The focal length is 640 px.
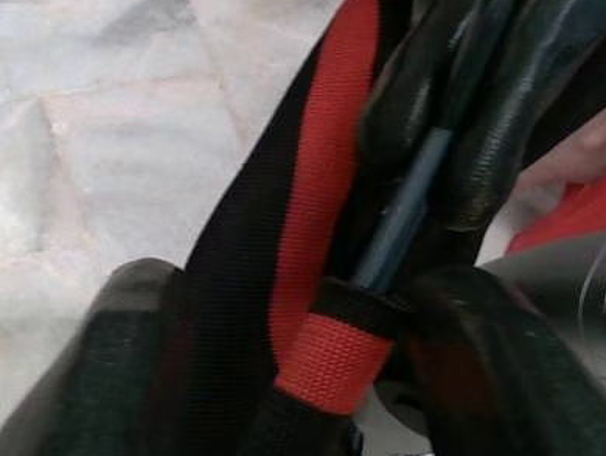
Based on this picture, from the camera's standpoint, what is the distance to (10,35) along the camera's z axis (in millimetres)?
916

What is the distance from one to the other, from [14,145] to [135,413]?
0.878 metres

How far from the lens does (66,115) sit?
0.884m

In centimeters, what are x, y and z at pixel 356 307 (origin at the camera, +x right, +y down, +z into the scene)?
(0.8, 1.2, 9.7)

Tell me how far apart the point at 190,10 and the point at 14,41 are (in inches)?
11.18

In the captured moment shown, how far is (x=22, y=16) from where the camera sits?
3.074ft

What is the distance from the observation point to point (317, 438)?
100mm

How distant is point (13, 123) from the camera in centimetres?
85.6

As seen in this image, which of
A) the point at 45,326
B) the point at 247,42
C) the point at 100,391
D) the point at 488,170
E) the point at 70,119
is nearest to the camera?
the point at 100,391

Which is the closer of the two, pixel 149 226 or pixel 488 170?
pixel 488 170

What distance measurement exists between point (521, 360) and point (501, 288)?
1.3 centimetres

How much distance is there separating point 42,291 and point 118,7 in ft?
1.614

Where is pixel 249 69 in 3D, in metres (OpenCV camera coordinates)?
(-0.087, -0.254, 1.020)

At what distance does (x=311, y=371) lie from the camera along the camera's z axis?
3.88 inches

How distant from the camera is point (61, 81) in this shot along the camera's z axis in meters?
0.907

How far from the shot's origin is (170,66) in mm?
975

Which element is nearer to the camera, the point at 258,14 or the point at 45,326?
the point at 45,326

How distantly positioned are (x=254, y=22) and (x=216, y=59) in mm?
112

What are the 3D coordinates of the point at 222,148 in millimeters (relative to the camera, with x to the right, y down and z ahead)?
(-119, -117, 936)

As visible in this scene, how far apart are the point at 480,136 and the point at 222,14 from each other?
3.386 feet

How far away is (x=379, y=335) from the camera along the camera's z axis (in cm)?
9.7

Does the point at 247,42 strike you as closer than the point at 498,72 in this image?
No

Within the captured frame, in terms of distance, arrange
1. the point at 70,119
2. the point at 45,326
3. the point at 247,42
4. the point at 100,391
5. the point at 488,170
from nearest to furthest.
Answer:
the point at 100,391 < the point at 488,170 < the point at 45,326 < the point at 70,119 < the point at 247,42
